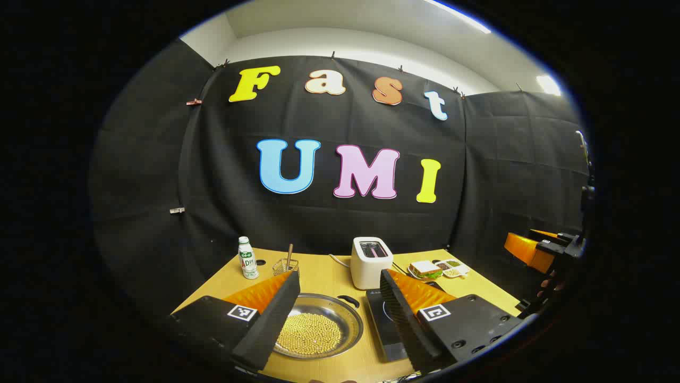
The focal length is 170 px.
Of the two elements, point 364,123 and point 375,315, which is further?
point 364,123

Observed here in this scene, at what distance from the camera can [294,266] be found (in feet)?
2.014

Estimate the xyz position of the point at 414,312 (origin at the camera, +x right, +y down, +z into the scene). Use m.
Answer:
(0.040, 0.076, 0.070)

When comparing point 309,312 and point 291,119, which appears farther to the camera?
point 291,119

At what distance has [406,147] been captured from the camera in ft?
3.028

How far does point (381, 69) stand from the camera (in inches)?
34.02

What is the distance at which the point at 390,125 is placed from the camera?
902mm

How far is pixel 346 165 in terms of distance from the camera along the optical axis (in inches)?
35.43

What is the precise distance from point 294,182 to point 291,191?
58 mm

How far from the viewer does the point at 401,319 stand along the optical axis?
0.241ft

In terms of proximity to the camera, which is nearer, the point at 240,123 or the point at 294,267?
the point at 294,267

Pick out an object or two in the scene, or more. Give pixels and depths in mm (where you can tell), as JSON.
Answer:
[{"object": "pot", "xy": [317, 326]}, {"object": "yellow wooden desk", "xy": [323, 276], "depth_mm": 646}, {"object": "sandwich", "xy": [425, 269], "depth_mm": 585}, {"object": "small white bottle", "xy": [248, 258], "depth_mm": 520}, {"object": "white toaster", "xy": [370, 261], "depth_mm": 518}, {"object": "clear holder", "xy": [286, 265]}]

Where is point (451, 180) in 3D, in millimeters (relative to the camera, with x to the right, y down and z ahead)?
(706, -114, 969)

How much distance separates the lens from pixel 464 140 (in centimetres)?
95.5

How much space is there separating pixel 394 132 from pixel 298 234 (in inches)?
33.67

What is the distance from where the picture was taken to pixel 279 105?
0.807 m

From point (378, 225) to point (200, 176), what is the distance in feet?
3.616

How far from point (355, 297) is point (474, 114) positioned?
61.28 inches
